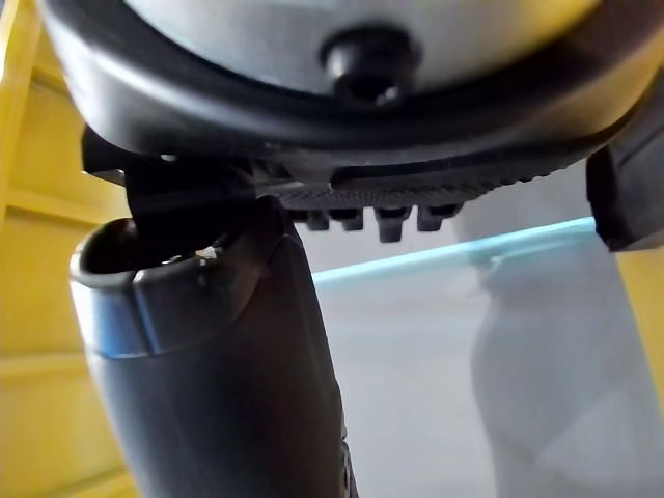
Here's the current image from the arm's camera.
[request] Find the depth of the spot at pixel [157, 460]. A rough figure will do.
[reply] Roughly 6 cm.
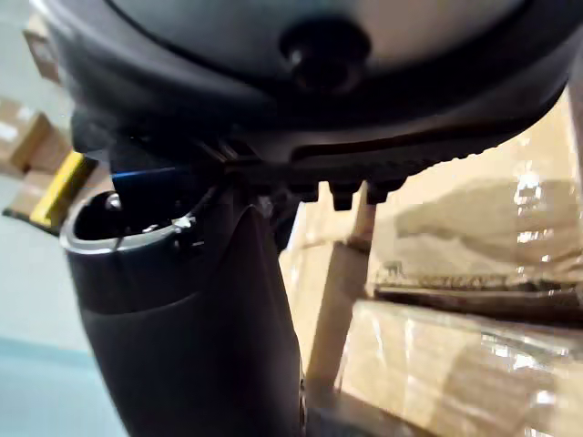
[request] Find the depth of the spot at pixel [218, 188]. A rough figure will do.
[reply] Roughly 6 cm.
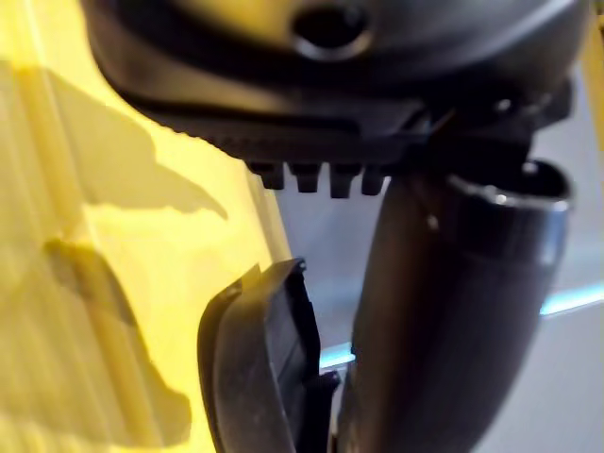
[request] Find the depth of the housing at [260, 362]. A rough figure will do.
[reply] Roughly 15 cm.
